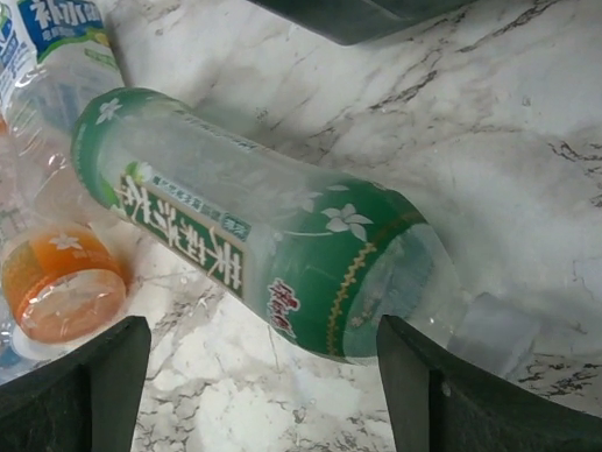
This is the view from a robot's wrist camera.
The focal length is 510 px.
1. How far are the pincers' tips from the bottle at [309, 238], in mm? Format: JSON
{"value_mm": 30}
